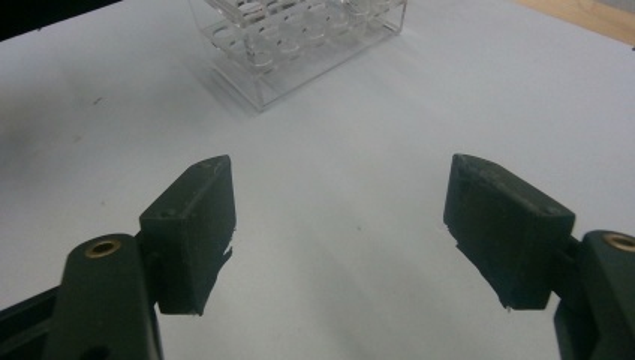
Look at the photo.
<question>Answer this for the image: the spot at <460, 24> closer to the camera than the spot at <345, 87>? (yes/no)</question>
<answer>No</answer>
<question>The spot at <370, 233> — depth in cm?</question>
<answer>Approx. 18.4 centimeters</answer>
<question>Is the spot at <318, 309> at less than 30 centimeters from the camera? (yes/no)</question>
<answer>Yes</answer>
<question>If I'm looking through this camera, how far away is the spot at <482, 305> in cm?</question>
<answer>Approx. 15.9 centimeters</answer>
